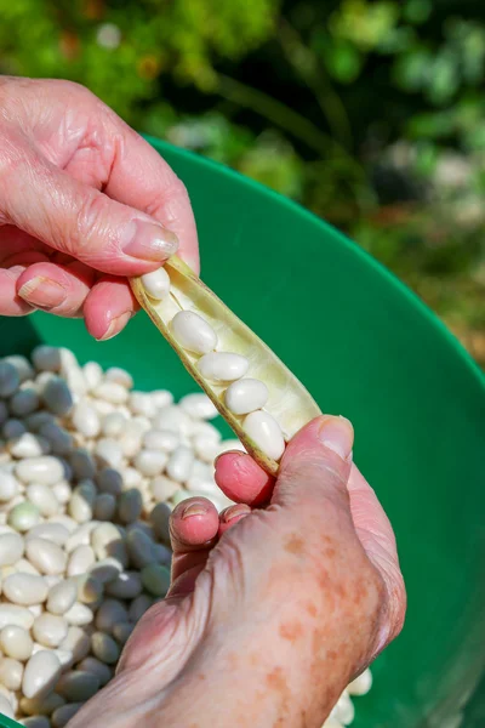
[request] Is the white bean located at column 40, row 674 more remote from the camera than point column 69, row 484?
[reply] Nope
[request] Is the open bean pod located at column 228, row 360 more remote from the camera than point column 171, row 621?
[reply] Yep
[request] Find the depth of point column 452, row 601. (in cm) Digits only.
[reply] 48.0
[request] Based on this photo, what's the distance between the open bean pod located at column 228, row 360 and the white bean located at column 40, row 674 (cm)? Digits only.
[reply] 12.9
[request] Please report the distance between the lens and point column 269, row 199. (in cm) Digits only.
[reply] 53.9
